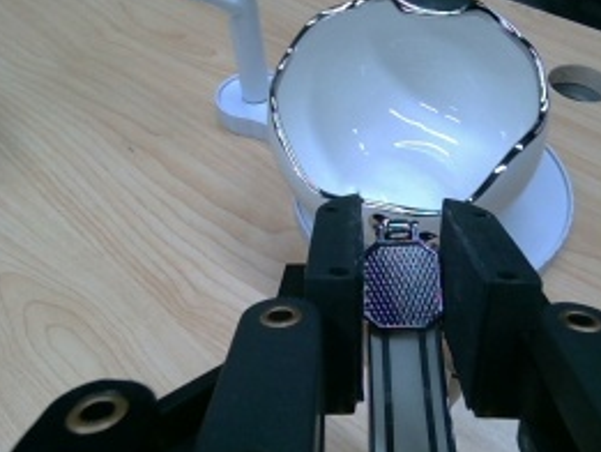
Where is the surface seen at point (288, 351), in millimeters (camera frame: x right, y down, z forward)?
(-1, 16, 65)

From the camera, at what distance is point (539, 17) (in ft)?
1.413

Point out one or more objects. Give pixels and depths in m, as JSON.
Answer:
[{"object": "white silver-rimmed bowl", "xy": [408, 95], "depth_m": 0.291}, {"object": "silver-faced watch", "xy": [404, 284], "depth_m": 0.100}]

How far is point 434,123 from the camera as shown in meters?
0.285

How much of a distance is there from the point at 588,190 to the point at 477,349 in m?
0.274

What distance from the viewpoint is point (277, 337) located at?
68 millimetres

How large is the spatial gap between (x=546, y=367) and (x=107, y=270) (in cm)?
27.1

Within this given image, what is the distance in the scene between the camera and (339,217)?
9.7 centimetres

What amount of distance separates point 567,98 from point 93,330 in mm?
353

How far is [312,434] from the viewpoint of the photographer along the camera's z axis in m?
0.053

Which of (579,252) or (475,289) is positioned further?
(579,252)

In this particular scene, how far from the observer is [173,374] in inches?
9.94

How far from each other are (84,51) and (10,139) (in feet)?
0.366

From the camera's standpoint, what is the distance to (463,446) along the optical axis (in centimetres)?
21.5

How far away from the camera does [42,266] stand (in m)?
0.304

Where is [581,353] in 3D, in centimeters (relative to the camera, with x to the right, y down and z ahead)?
(3.6, 1.6, 6.0)

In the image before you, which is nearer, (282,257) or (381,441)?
(381,441)

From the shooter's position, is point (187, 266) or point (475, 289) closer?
point (475, 289)
